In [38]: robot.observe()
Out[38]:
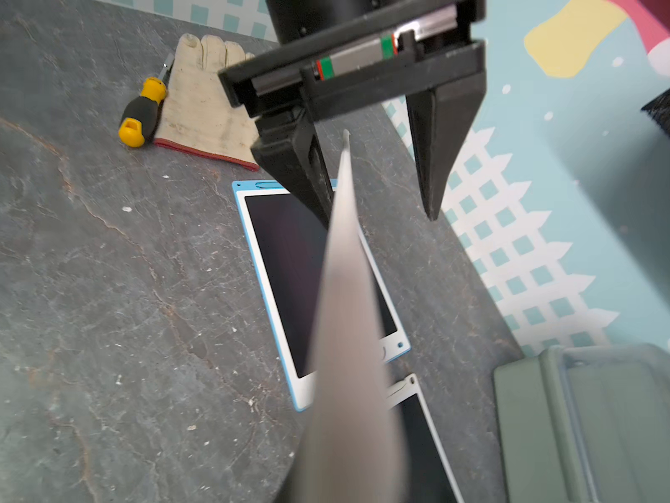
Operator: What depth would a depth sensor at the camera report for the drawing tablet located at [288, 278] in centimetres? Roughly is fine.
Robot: It's 37 cm away.
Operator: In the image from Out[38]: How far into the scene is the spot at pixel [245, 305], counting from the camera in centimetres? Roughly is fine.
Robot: Somewhere near 33 cm.
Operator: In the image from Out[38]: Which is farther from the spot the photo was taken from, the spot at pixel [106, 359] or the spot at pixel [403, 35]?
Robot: The spot at pixel [106, 359].
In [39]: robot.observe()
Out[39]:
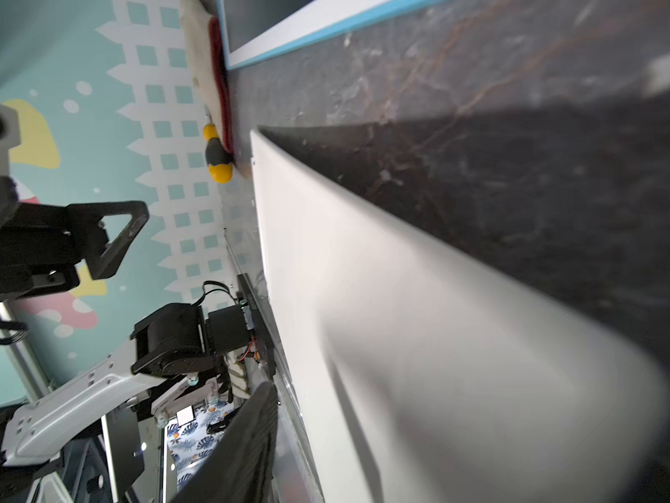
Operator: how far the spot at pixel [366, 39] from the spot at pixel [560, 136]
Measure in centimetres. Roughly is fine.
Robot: Around 6 cm, point to point.
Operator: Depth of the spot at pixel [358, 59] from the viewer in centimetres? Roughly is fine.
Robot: Approximately 9 cm.
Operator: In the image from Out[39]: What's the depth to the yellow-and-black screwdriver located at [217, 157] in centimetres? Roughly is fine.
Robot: About 36 cm from the camera.
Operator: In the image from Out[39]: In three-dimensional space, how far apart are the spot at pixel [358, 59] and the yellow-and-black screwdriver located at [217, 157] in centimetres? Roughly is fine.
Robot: Looks like 32 cm.
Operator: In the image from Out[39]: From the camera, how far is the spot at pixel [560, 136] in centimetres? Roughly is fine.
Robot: 5 cm, roughly.
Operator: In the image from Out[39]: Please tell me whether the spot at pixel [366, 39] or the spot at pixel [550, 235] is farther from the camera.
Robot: The spot at pixel [366, 39], I'd say.
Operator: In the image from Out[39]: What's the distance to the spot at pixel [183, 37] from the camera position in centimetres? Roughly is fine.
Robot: Close to 54 cm.
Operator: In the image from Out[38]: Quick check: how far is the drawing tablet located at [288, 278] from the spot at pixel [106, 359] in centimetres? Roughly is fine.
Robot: Somewhere around 19 cm.
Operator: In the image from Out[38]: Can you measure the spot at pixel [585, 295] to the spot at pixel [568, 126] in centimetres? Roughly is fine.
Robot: My estimate is 27 cm.
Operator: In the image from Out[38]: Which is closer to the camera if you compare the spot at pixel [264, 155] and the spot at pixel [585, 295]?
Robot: Going with the spot at pixel [264, 155].
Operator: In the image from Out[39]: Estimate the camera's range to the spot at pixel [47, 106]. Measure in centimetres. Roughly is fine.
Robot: Somewhere near 48 cm.
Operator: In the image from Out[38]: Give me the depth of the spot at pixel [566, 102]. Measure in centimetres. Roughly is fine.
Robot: Around 46 cm.
